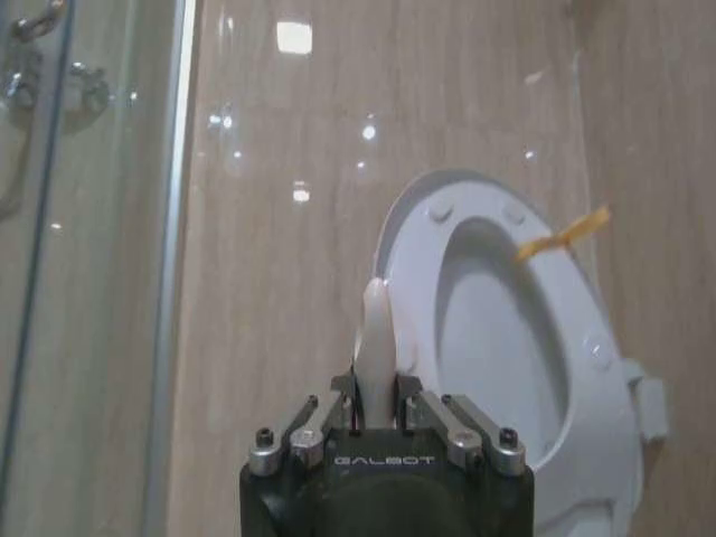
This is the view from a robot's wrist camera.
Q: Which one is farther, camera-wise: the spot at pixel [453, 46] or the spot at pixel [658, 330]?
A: the spot at pixel [453, 46]
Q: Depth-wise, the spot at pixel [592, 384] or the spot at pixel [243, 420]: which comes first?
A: the spot at pixel [592, 384]
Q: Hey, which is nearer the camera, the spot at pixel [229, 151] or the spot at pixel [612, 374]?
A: the spot at pixel [612, 374]
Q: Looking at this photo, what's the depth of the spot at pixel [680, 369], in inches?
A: 30.2 in
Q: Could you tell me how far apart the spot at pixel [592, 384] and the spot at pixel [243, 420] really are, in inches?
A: 25.7 in
